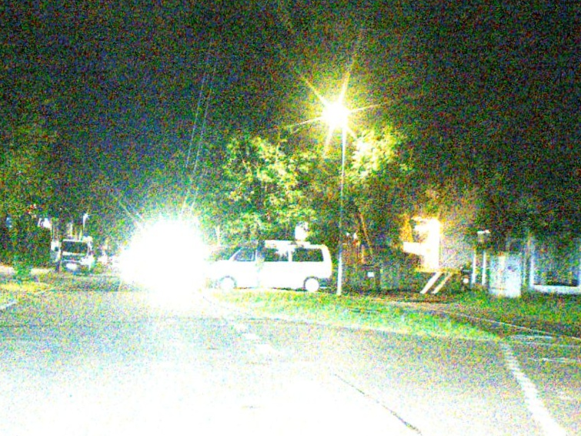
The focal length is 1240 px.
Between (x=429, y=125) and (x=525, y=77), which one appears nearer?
(x=525, y=77)

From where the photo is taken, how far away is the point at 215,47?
1778 inches

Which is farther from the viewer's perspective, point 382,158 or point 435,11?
point 435,11

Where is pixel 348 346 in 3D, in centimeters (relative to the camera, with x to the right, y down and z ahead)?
(95, 202, 2068)

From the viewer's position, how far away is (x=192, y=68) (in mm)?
47670

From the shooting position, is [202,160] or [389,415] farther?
[202,160]

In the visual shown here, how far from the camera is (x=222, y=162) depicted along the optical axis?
47.0m

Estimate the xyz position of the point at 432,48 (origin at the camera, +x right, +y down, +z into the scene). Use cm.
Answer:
(439, -501, 3920)

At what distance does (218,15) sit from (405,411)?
35.4 meters

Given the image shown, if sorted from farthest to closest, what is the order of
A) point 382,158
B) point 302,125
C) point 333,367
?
1. point 302,125
2. point 382,158
3. point 333,367

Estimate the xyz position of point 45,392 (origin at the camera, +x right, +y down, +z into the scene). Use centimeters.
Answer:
(-262, 179, 1314)

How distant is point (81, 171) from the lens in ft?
213

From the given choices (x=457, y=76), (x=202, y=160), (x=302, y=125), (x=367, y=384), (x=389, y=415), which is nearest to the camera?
(x=389, y=415)

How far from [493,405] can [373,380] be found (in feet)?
8.66

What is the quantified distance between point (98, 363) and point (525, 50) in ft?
60.5

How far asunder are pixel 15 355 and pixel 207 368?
10.6 ft

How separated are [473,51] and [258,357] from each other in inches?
852

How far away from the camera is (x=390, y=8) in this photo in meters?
43.1

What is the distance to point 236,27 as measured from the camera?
44.2 meters

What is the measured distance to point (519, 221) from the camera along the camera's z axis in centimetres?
4373

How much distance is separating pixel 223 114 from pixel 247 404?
37.8 metres

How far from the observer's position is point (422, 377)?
1604 cm

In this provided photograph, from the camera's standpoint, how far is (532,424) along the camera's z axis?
11590mm
